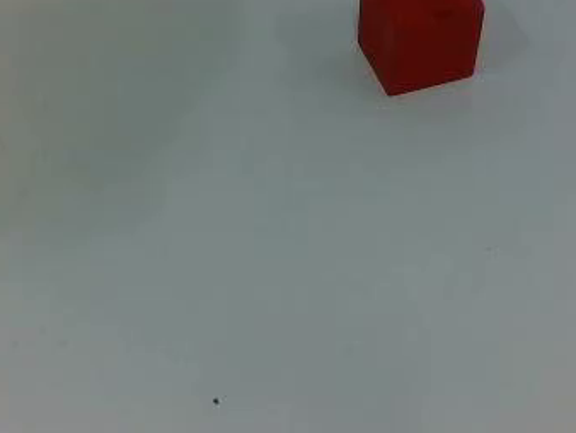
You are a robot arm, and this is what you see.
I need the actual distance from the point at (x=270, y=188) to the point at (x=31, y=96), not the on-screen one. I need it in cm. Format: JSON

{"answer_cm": 15}

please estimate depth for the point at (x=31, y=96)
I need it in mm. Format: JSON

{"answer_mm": 567}

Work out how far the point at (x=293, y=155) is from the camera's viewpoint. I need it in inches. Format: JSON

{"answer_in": 21}

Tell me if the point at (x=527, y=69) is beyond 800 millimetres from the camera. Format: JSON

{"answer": false}

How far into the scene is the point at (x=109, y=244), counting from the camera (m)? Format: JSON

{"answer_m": 0.50}

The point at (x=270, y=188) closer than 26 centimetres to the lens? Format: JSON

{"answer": false}

